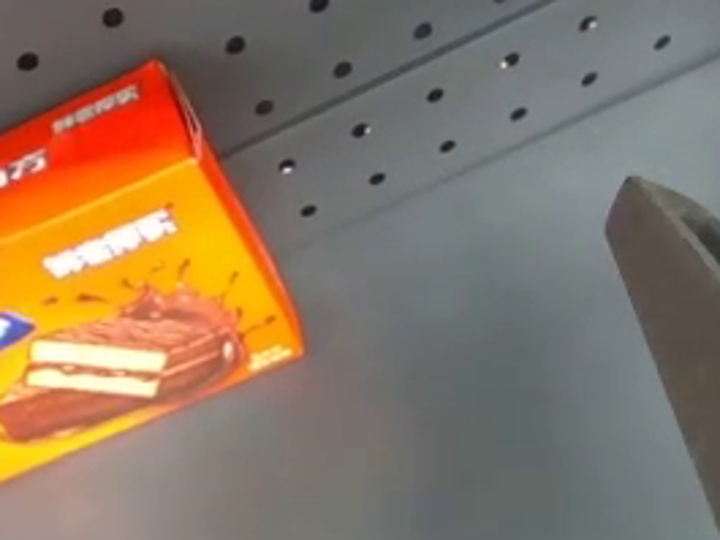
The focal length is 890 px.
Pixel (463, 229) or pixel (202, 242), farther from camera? The farther one is pixel (463, 229).
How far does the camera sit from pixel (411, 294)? 286 mm, roughly.
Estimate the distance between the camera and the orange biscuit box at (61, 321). 226 mm, roughly.
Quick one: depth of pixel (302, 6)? Estimated at 231 mm.
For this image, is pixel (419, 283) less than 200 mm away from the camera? no
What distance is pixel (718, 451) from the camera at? It's about 113 mm away.
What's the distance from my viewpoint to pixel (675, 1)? About 282 mm from the camera.
